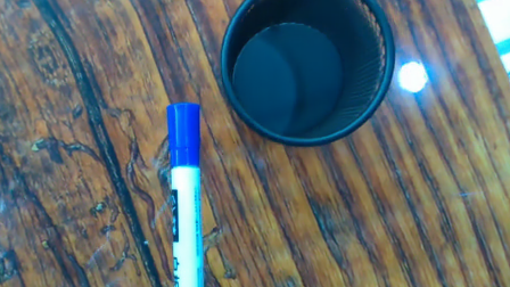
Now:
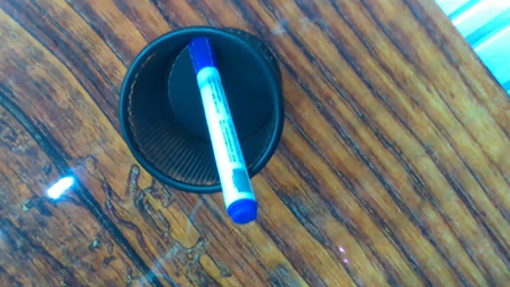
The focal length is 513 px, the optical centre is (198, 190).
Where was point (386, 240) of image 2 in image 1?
[402, 276]
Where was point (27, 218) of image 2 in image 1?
[33, 159]
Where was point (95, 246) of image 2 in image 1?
[97, 210]
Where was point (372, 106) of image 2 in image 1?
[423, 136]
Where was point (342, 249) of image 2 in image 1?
[356, 276]
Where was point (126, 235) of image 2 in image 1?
[137, 205]
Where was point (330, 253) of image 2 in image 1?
[344, 277]
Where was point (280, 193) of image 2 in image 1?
[312, 200]
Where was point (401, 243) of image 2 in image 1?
[416, 281]
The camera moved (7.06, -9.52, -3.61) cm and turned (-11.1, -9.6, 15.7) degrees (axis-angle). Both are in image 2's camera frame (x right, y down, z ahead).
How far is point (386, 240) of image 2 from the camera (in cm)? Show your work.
Match in image 1: (402, 276)
Lens distortion: small
Without the rotation = (402, 276) rotated by (11.1, 9.6, -15.7) degrees = (512, 104)
Disparity in y = 104 - 240 = -136 px
Pixels from centre = 104 - 190 = -86 px
Depth = (focal length * move down - pixels from centre * move ahead) / disparity = (513 * (-9.52) - (-86) * (-3.61)) / (-136) = (-4883.76 - 310.46) / (-136) = -5194.22 / (-136) = 38.2 cm
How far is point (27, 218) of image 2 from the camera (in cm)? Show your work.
Match in image 1: (33, 159)
Lens distortion: small
Without the rotation = (33, 159) rotated by (11.1, 9.6, -15.7) degrees = (105, 95)
Disparity in y = 95 - 218 = -123 px
Pixels from centre = 95 - 190 = -95 px
Depth = (focal length * move down - pixels from centre * move ahead) / disparity = (513 * (-9.52) - (-95) * (-3.61)) / (-123) = (-4883.76 - 342.95) / (-123) = -5226.71 / (-123) = 42.5 cm
